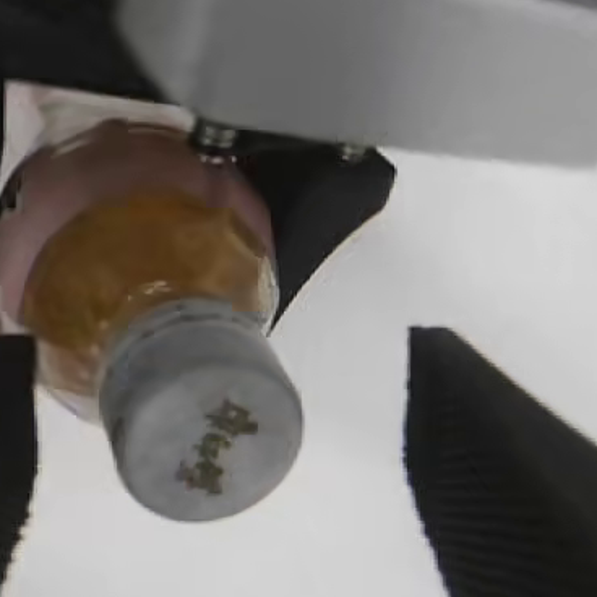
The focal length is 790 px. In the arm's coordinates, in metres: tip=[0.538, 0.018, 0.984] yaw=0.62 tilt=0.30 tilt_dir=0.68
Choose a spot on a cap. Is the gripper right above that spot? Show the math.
Cap: pixel (201, 430)
Where the gripper would land: (228, 396)
Error right in the image ≈ -0.005 m
Error up in the image ≈ -0.004 m
Image right, in the arm's axes = (cos(yaw), sin(yaw)) = (cos(0.62), sin(0.62)) = (0.814, 0.581)
Image up, in the arm's axes = (-sin(yaw), cos(yaw)) = (-0.581, 0.814)
Move = error right · image right + error up · image up = -0.005 · (0.814, 0.581) + (-0.004) · (-0.581, 0.814) = (-0.002, -0.006) m
Goal = tip + move = (0.538, 0.018) + (-0.002, -0.006) = (0.536, 0.012) m
Length of the move = √((-0.002)² + (-0.006)²) = 0.006 m
Lined up (within 0.02 m)? 0.006 < 0.02, so yes
